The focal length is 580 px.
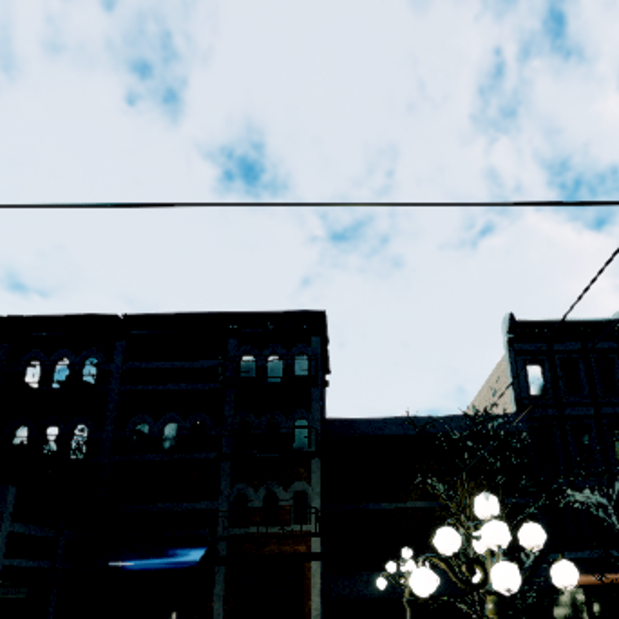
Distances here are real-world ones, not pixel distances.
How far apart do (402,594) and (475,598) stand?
7.06 meters

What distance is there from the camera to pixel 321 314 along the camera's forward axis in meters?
21.8

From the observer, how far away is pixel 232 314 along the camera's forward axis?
21919 millimetres

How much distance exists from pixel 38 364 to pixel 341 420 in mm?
10593

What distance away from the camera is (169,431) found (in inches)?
815

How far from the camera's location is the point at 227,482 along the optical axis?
63.7 ft

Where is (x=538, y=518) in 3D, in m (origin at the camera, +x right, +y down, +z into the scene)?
(9.04, 8.32, 21.26)

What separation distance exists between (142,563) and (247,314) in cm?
906

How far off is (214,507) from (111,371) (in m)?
6.24

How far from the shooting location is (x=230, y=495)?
19.4m

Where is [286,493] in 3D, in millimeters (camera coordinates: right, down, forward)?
(-672, 6257, 19251)

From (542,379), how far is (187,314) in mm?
14892

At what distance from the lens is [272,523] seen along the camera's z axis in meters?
19.0

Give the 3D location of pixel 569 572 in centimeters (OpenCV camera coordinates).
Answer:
(226, 231, 463)

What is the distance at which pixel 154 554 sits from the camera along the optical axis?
17.6 meters

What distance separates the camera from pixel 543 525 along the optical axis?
2129 cm

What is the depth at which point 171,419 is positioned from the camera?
20.7 meters
